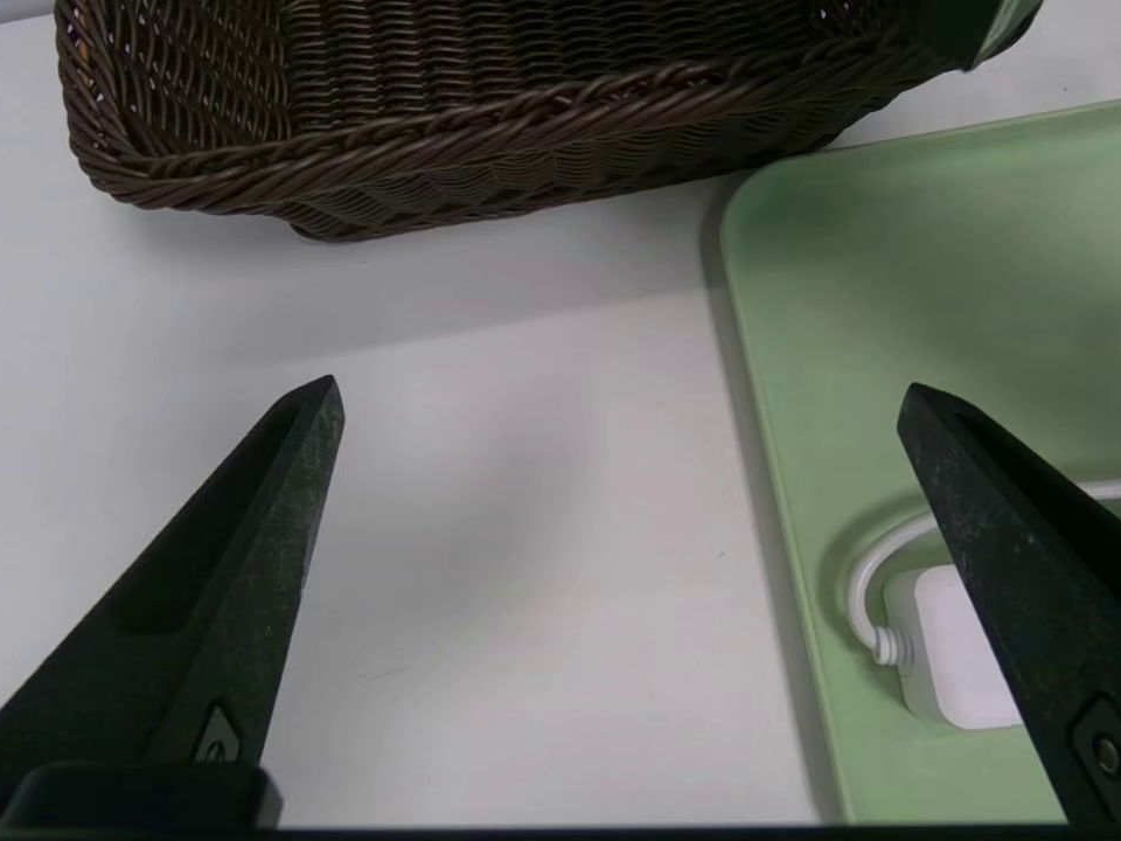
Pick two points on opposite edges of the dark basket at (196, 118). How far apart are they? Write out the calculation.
Physical span ~ 26.2 cm
Opposite edges: (68, 120), (856, 120)
Apparent span = 856 - 68 = 788 px
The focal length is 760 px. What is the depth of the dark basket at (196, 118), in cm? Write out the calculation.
Distance = focal length * physical span / apparent span = 760 * 26.2 / 788 = 25.3 cm
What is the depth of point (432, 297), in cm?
31.3
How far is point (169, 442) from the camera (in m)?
0.308
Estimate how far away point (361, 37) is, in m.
0.339
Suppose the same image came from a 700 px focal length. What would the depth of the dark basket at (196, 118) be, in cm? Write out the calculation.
Distance = focal length * physical span / apparent span = 700 * 26.2 / 788 = 23.3 cm
